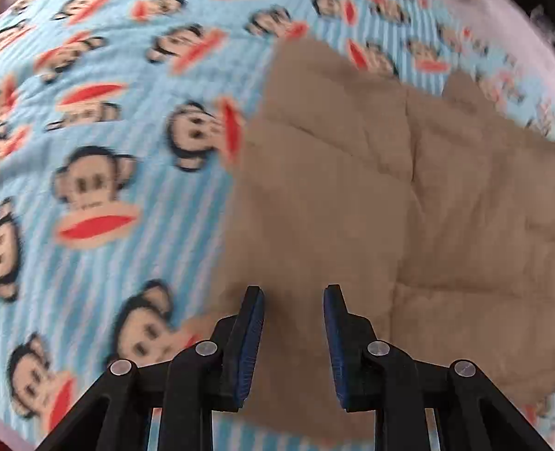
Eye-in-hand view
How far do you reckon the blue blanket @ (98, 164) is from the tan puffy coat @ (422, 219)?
0.250 m
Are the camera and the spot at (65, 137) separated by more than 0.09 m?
yes
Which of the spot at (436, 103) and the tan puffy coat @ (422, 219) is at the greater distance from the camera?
the spot at (436, 103)
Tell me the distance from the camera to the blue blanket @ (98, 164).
0.185 m
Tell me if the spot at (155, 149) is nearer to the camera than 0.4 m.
yes
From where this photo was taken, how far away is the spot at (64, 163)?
0.178 m
